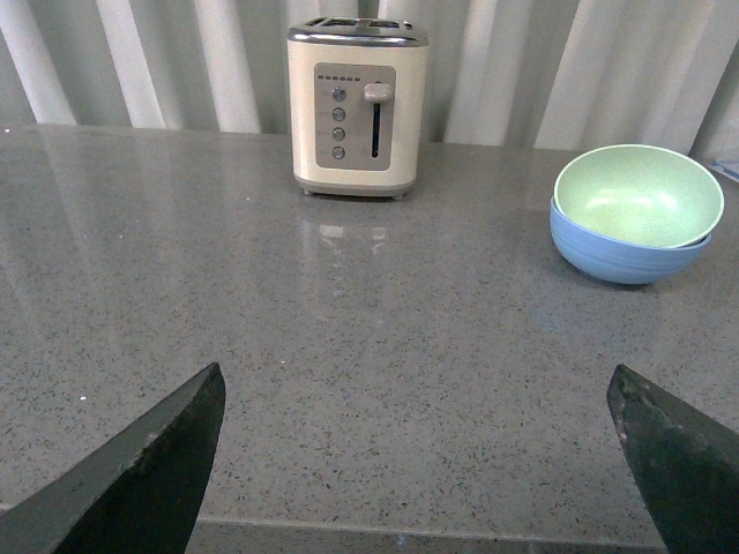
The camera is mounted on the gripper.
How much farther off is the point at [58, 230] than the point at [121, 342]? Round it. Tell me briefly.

Approximately 0.15m.

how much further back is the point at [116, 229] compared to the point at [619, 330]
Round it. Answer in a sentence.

The point at [116, 229] is 0.12m farther back.

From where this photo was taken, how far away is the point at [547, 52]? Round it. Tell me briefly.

Close to 0.72m.

